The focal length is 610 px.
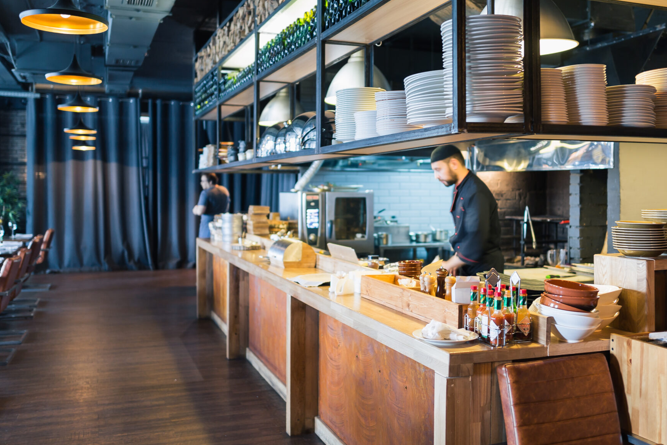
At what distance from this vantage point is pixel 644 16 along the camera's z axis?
6270 mm

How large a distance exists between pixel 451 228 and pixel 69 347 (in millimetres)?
5824

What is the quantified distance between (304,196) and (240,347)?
2.34 meters

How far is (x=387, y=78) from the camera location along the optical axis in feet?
26.2

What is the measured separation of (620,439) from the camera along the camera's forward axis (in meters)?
2.21

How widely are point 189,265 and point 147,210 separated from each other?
1330mm

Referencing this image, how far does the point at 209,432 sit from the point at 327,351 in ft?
3.01

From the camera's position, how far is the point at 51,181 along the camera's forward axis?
1152 cm

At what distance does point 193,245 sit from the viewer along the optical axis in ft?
40.6

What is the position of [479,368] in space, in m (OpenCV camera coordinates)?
(0.53, 0.52, 2.18)

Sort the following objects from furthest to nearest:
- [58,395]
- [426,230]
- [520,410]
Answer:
1. [426,230]
2. [58,395]
3. [520,410]

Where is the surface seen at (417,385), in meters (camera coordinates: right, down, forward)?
(0.36, 0.68, 2.57)

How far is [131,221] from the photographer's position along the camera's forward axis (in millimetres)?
12045

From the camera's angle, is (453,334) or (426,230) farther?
(426,230)

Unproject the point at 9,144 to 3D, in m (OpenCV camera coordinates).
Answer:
(-6.24, -1.51, 12.15)

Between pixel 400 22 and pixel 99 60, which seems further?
pixel 99 60

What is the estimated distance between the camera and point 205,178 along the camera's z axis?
937 centimetres

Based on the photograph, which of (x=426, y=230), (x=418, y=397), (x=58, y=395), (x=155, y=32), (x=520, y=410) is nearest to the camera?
(x=520, y=410)

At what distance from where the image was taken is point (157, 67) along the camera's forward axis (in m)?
10.4

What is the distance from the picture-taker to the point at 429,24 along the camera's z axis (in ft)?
22.4

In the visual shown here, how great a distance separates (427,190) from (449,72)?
7953mm

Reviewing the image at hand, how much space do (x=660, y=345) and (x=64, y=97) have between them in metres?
11.7

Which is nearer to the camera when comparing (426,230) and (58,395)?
(58,395)
